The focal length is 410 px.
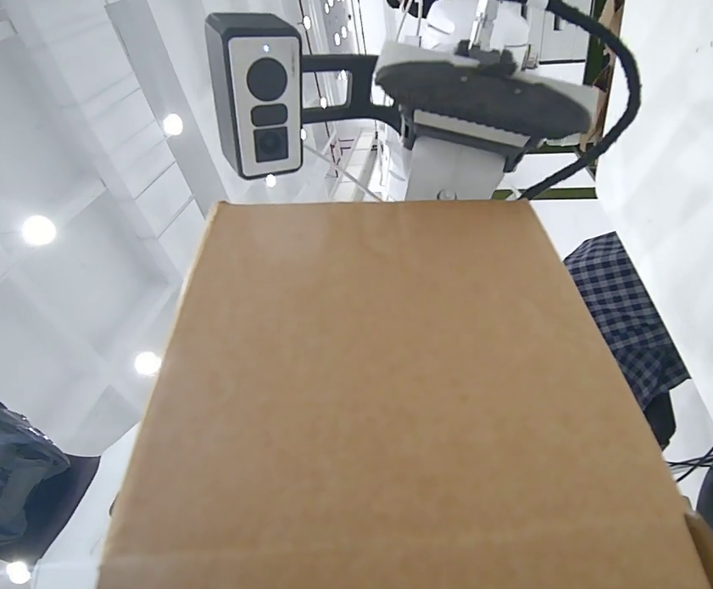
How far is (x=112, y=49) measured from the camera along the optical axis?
414.7cm

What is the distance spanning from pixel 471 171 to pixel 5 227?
4.612 metres

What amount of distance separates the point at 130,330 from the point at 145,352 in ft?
0.878

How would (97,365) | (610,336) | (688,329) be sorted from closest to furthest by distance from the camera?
(688,329) < (610,336) < (97,365)

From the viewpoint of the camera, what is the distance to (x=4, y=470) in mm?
450

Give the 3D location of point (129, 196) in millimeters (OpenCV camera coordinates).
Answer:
(-2257, -984, 4303)

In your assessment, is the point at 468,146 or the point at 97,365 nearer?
the point at 468,146

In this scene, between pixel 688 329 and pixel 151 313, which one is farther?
pixel 151 313

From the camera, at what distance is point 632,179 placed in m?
0.423

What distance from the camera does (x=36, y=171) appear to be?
12.585ft

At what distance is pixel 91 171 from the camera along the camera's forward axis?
4.242 meters

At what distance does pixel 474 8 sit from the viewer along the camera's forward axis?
0.240m

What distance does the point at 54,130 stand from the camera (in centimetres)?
395.7

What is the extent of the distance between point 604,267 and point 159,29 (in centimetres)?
504.2

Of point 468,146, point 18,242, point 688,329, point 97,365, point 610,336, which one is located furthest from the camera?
point 97,365

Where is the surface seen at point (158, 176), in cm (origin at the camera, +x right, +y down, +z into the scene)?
(-208.3, -125.2, 454.5)

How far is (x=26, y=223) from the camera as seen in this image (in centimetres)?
376.0

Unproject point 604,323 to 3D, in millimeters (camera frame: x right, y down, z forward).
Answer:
(405, 46, 608)

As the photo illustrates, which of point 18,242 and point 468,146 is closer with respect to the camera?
point 468,146

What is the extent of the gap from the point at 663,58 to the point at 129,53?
209.13 inches

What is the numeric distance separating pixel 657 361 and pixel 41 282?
181.83 inches

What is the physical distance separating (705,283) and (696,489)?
67.0cm

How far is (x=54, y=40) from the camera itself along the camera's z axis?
12.148 feet
